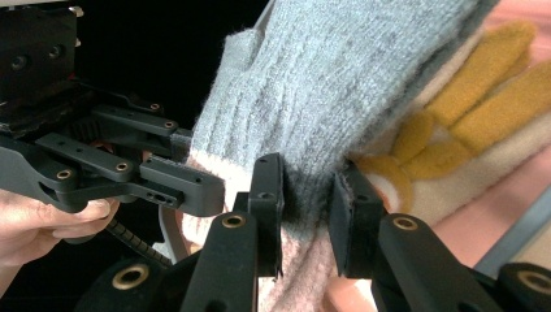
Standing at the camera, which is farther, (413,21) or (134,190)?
(134,190)

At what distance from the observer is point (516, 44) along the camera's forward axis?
0.467 feet

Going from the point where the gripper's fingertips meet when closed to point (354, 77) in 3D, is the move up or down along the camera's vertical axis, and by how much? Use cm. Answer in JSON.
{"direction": "up", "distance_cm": 3.1}

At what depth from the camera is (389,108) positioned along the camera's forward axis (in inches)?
3.43

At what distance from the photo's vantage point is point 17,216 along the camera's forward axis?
146 mm

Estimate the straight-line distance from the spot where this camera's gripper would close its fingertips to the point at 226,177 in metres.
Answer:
0.041

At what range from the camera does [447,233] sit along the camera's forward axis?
0.518 ft

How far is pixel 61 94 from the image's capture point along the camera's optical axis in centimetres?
15.2

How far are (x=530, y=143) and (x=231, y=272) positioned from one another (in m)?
0.162

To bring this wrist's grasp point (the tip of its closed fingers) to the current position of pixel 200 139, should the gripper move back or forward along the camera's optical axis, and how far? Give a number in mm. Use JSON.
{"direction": "forward", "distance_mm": 31}

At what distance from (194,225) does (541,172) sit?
0.594 feet

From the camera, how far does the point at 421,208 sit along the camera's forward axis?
0.489 feet

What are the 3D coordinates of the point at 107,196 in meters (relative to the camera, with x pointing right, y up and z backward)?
(-0.077, -0.019, -0.128)

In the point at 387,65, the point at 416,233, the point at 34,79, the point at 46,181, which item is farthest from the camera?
the point at 34,79

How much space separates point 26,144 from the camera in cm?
12.5

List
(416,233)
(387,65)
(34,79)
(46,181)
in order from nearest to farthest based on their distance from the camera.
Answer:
1. (416,233)
2. (387,65)
3. (46,181)
4. (34,79)

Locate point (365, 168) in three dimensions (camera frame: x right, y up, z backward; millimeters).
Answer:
(49, -7, -152)

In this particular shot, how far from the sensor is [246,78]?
138mm

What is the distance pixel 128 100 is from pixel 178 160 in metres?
0.051

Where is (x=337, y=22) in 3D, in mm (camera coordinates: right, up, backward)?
(22, 47, -99)

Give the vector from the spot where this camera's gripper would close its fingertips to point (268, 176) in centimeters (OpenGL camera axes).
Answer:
(-1.1, 0.0, 2.6)

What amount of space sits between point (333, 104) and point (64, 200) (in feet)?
0.389

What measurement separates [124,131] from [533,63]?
23.5 cm

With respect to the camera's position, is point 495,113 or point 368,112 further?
point 495,113

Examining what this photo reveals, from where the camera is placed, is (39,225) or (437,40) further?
(39,225)

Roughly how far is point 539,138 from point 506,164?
18 mm

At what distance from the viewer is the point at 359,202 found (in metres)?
0.071
